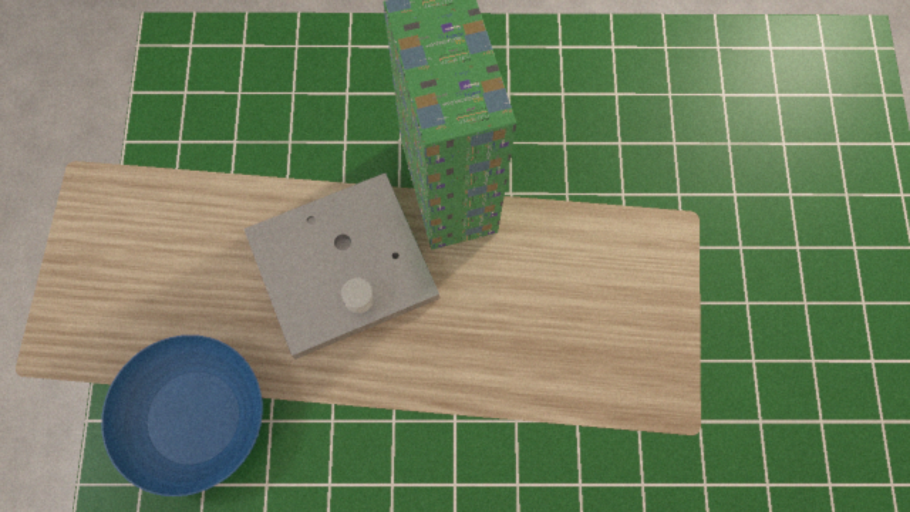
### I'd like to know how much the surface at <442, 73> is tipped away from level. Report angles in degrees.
0

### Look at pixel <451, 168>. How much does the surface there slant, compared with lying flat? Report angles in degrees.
90

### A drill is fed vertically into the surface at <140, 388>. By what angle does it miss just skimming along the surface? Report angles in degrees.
49

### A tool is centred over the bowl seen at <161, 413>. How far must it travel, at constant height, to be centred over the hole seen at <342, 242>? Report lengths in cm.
21.7

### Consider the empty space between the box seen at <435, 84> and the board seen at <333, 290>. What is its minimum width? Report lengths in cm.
1.2

